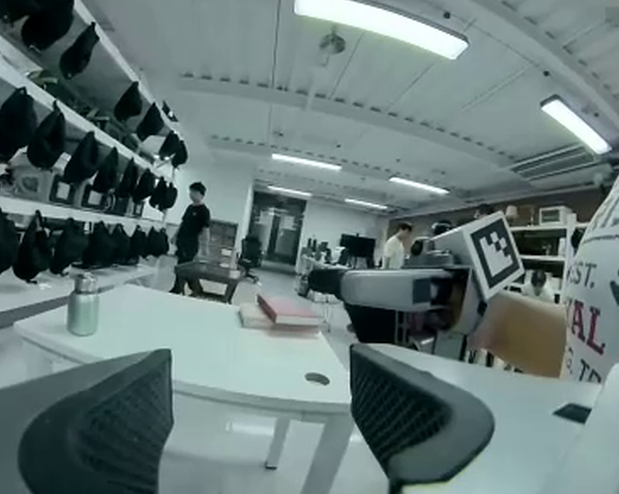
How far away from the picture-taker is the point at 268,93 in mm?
2754

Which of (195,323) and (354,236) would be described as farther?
(354,236)

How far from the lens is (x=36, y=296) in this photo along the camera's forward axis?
693mm

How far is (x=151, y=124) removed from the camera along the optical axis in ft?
4.360

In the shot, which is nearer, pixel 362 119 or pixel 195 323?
pixel 195 323

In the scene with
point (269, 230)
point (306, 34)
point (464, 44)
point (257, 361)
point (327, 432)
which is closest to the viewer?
point (327, 432)

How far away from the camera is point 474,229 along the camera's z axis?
0.695 ft

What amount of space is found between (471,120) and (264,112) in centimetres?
280.3

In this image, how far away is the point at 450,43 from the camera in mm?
1346

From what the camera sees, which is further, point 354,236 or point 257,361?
point 354,236

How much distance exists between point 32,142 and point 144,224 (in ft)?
3.887

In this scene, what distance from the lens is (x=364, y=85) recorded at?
100.80 inches

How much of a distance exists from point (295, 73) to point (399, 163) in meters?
2.874

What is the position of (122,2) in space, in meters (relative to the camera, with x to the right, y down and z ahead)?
(-1.527, -2.130, 1.255)

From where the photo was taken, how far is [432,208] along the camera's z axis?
536.0 centimetres

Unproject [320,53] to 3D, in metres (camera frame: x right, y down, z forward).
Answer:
(0.169, -1.841, 2.078)

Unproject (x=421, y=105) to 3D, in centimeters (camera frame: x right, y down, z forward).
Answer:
(139.7, -164.5, 274.8)

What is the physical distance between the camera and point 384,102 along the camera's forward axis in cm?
283.1

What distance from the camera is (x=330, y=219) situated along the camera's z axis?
5702mm

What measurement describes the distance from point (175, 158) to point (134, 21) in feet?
4.852

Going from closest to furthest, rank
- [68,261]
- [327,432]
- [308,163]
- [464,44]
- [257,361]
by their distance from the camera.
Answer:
[327,432] < [257,361] < [68,261] < [464,44] < [308,163]

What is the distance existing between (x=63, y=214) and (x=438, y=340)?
1.324m

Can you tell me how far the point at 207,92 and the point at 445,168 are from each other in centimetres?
422.3
